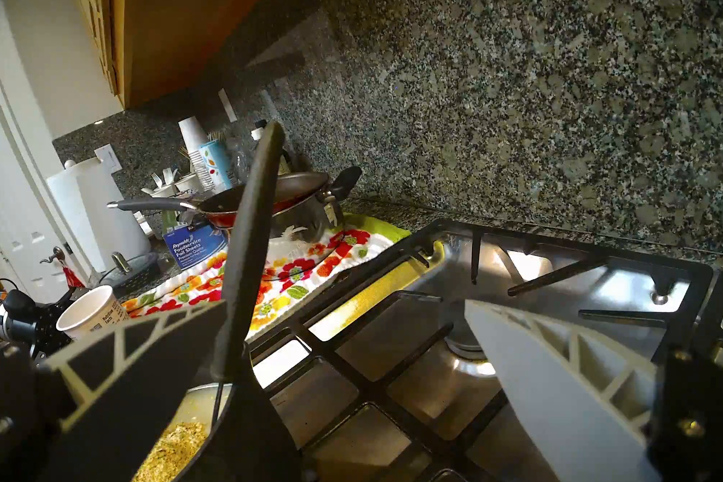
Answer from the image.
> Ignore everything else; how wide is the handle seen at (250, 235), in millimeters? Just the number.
18
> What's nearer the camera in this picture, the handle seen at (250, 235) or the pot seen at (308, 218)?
handle
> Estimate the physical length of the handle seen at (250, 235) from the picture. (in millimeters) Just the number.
122
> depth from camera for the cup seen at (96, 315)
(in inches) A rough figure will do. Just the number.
16
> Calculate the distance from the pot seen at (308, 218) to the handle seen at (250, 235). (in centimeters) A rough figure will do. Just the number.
36
